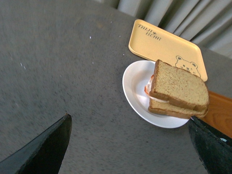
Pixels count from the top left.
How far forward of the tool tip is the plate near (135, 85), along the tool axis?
26.0 cm
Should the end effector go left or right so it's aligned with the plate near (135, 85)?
Right
